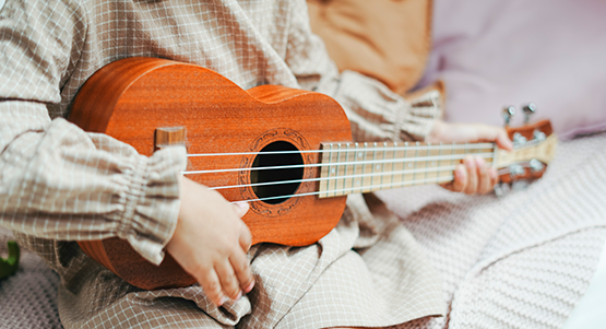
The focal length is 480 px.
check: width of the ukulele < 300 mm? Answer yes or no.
Yes.
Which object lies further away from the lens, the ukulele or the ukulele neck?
The ukulele neck.
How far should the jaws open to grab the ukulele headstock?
72 mm.
